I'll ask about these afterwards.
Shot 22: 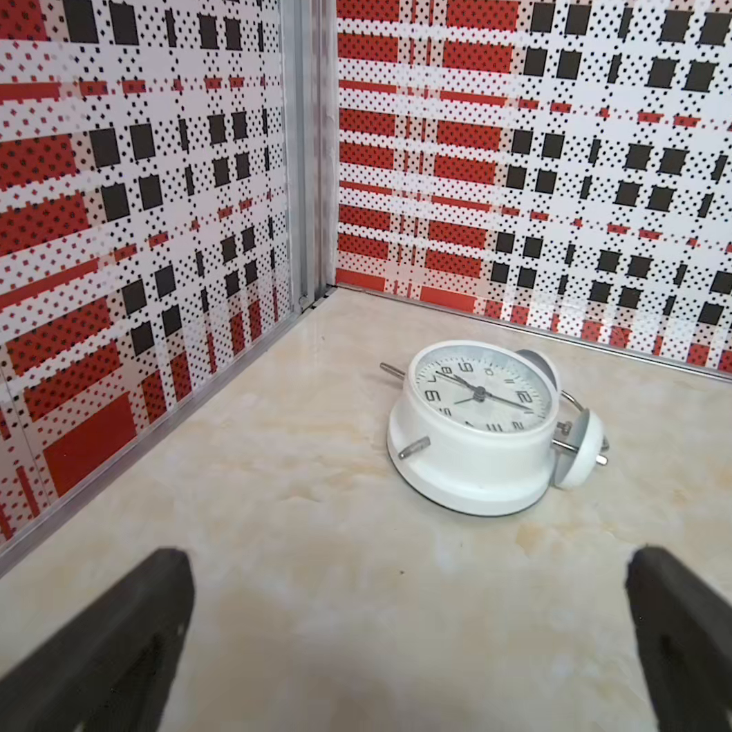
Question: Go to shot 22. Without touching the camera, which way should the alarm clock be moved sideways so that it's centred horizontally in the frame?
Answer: left

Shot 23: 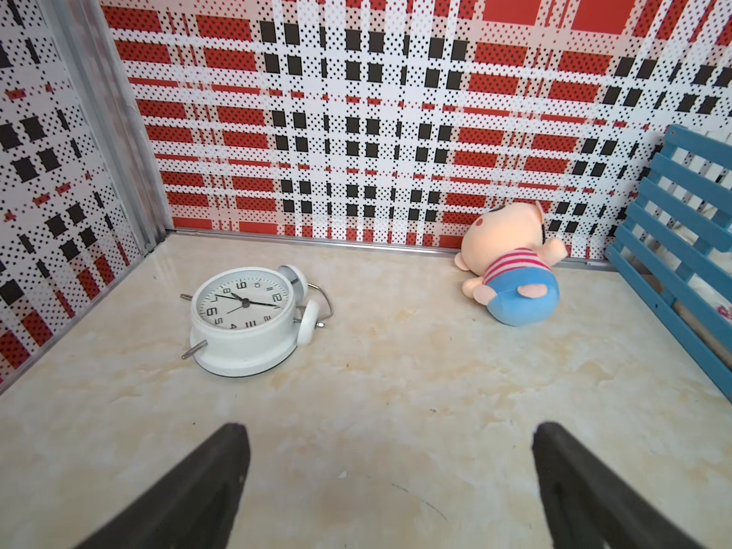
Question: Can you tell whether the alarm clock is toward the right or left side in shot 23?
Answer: left

